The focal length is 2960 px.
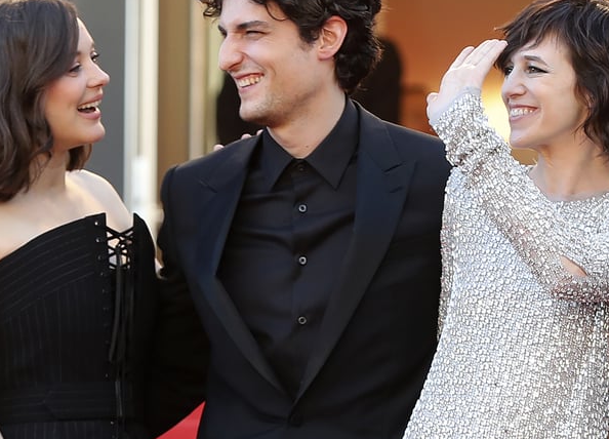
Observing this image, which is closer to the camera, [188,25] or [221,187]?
[221,187]

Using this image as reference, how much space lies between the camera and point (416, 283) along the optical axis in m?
6.22

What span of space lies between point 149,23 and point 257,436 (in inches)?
319

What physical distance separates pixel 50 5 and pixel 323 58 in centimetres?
76

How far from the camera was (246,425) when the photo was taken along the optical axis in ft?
20.2

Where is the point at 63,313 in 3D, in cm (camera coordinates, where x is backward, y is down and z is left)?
(-613, 19, 50)

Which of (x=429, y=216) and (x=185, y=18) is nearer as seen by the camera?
(x=429, y=216)

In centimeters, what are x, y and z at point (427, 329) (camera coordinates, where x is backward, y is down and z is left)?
(-624, 23, -26)

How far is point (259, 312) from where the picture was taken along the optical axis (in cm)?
625

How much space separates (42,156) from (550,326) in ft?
4.40

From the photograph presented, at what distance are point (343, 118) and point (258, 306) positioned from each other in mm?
660

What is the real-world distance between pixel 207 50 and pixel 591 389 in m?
9.41

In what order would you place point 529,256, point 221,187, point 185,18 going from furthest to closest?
point 185,18
point 221,187
point 529,256

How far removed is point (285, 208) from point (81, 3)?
23.3 ft

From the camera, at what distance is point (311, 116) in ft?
21.9

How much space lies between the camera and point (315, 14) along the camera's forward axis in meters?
6.68

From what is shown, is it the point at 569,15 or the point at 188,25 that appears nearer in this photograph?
the point at 569,15

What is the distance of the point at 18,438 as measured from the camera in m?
5.98

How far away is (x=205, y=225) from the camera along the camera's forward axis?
650 cm

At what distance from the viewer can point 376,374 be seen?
609cm

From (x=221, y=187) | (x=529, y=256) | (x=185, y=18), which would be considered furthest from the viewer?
(x=185, y=18)

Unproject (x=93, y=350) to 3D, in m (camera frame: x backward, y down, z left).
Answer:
(-6.18, 0.27, 0.44)

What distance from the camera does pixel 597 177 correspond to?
5.88 meters
